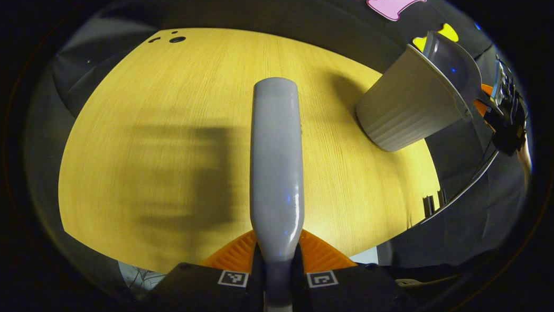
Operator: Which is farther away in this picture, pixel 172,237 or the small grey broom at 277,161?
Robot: pixel 172,237
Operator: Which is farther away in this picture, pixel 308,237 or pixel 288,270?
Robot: pixel 308,237
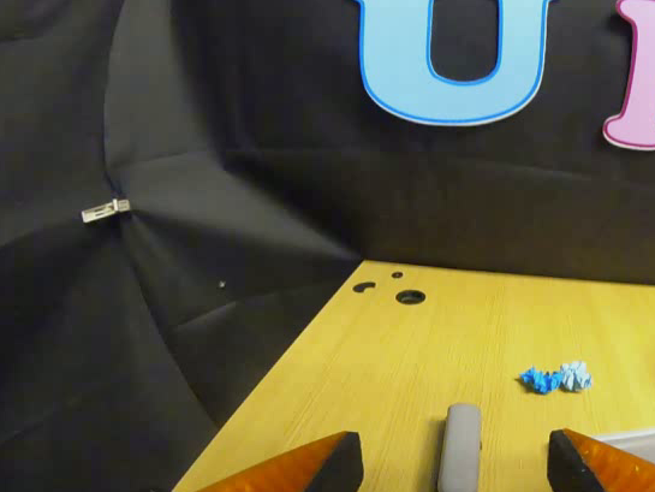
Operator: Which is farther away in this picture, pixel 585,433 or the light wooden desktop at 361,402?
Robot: the light wooden desktop at 361,402
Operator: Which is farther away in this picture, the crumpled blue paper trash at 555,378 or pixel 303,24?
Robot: pixel 303,24
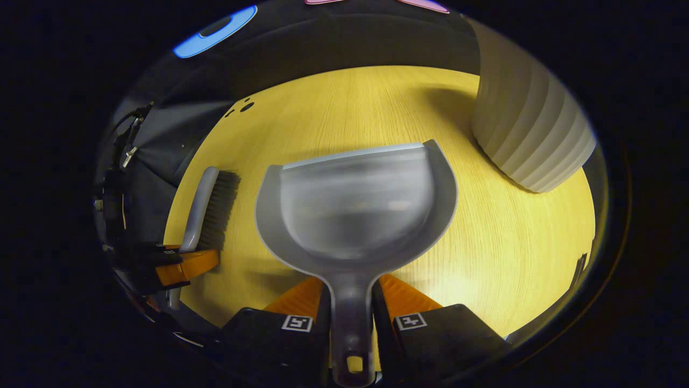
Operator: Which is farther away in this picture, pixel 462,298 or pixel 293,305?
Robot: pixel 462,298
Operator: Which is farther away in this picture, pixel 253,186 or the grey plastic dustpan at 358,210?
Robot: pixel 253,186
